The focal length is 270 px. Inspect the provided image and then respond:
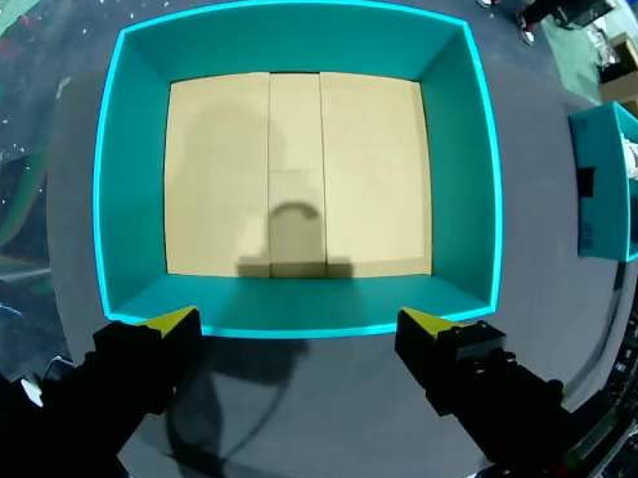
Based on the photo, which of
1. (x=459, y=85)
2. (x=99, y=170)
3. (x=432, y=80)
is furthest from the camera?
(x=432, y=80)

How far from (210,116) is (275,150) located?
4.02 inches

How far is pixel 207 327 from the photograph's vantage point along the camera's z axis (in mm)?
201

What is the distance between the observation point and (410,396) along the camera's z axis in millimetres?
377

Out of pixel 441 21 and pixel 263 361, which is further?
pixel 263 361

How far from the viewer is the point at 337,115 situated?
1.049 feet

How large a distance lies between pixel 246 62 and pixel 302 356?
0.395m

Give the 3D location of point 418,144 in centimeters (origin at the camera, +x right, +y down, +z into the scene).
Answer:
(13.4, -12.4, 33.2)

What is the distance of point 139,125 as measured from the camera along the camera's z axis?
242mm

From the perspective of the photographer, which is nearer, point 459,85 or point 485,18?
point 459,85

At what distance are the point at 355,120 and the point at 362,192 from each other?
0.094m

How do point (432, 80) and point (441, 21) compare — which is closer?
point (441, 21)

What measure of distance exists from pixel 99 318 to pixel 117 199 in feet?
0.863

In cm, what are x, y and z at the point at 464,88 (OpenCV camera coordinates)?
(15.6, -15.4, 22.3)

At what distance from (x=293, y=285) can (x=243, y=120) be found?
21.4 centimetres

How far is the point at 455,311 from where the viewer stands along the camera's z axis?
21.9 centimetres

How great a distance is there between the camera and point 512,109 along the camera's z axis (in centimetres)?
33.8

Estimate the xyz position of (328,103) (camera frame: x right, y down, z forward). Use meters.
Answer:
(0.013, -0.172, 0.317)

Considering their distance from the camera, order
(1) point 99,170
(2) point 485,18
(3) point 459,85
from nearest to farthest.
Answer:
(1) point 99,170 < (3) point 459,85 < (2) point 485,18

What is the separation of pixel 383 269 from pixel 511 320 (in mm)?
282

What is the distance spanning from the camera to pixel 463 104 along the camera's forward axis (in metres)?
0.234

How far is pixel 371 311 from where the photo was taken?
237mm

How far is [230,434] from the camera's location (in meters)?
0.364
